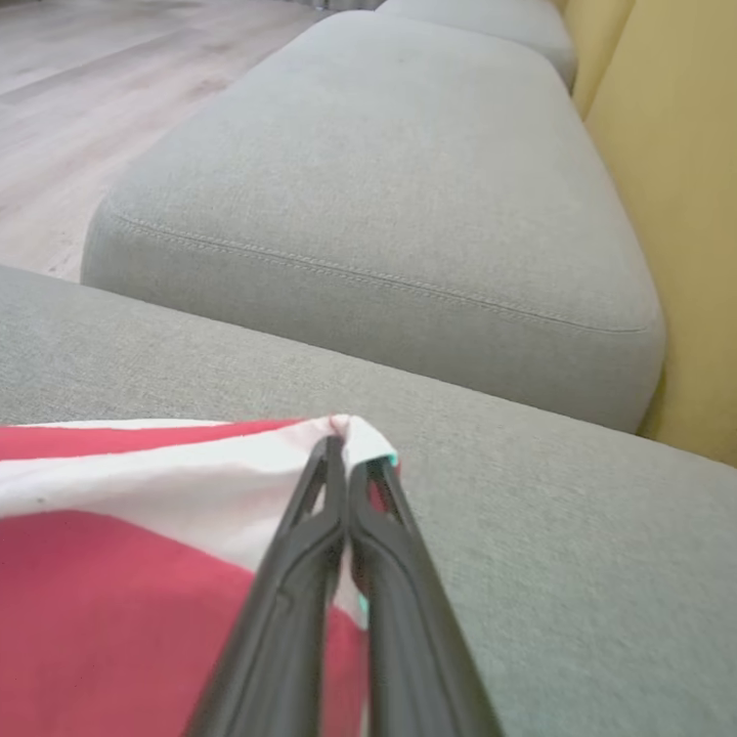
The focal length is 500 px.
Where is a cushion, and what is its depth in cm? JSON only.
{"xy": [370, 213], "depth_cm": 46.0}
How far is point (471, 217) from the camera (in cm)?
47.4
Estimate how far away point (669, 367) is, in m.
0.476
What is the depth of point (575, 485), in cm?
25.6
